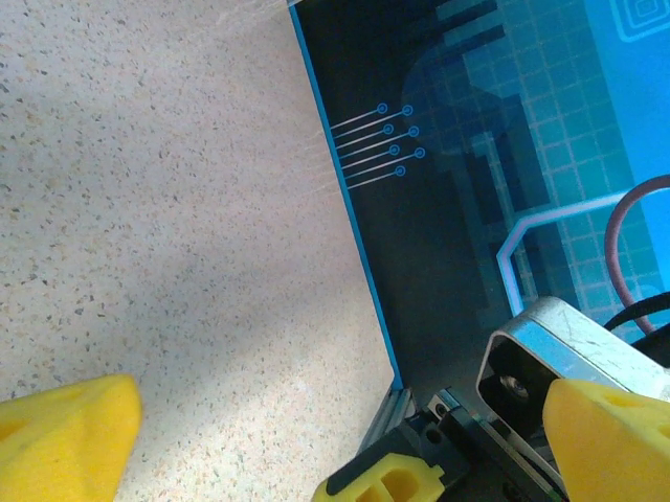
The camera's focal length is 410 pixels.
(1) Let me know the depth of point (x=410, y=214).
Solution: 68.7 centimeters
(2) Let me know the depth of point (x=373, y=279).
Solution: 71.3 centimeters
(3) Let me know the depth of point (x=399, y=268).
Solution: 70.1 centimeters
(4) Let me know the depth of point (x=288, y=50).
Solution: 59.8 centimeters
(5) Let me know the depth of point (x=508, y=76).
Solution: 61.9 centimeters
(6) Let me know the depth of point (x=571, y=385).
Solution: 8.5 centimeters
